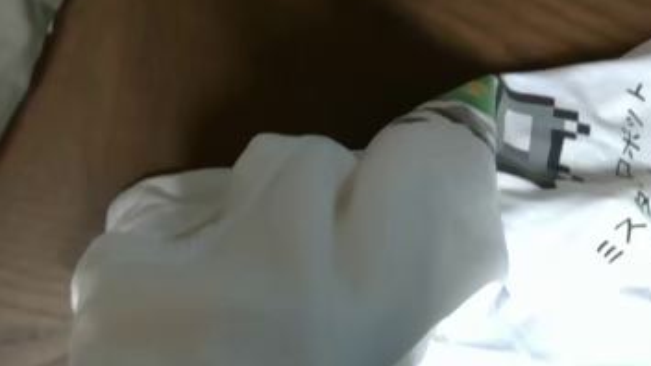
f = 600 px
From the lens, the point at (631, 6) is about 36 cm away.
The picture puts the point at (548, 21) at a depth of 35 cm.
The point at (341, 17) lies at a distance from the point at (548, 21) of about 12 cm.
From the lens, the point at (540, 124) is about 31 cm away.
The depth at the point at (341, 17) is 32 cm.
From where the picture was taken, the point at (533, 152) is about 30 cm away.
From where the picture was taken, the point at (178, 154) is about 30 cm away.
The point at (344, 111) has a depth from the camera of 32 cm.
